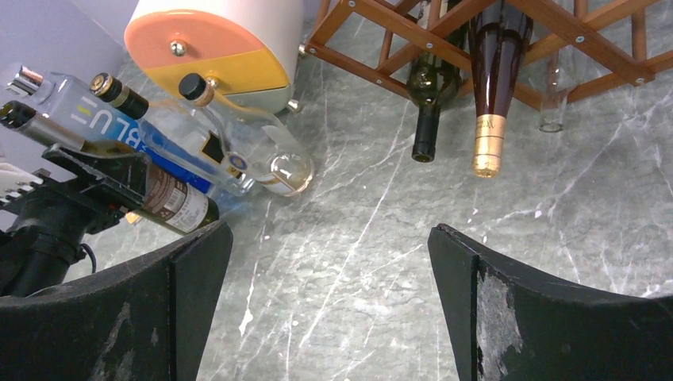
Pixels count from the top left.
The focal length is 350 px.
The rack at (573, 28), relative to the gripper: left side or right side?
Right
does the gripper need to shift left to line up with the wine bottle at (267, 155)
Yes
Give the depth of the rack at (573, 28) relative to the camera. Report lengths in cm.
34.1 cm
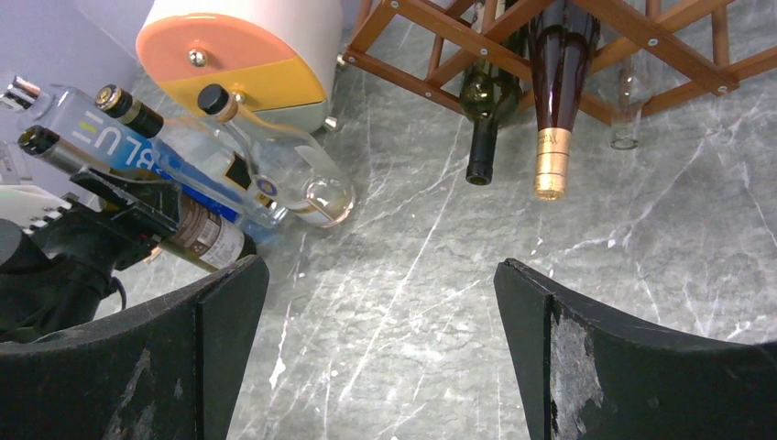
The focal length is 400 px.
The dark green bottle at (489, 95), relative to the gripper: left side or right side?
Right
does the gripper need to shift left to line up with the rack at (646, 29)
No
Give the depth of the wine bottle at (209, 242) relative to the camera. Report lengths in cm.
48.6 cm
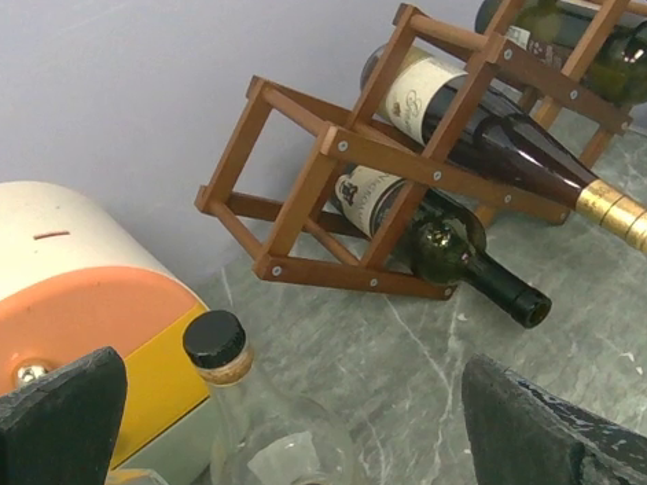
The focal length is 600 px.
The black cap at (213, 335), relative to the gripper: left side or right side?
Left
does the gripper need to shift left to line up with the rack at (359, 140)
No
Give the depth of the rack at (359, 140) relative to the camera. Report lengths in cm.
41.9 cm
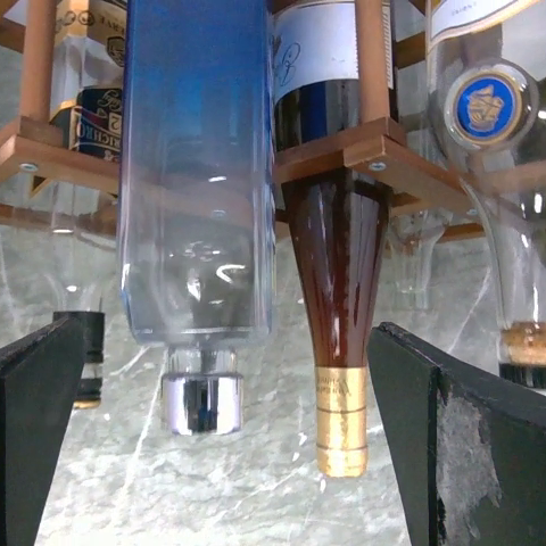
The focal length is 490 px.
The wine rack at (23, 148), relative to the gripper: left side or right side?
Left
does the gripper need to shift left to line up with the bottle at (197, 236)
Yes
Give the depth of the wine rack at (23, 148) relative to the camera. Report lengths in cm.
20.6 cm
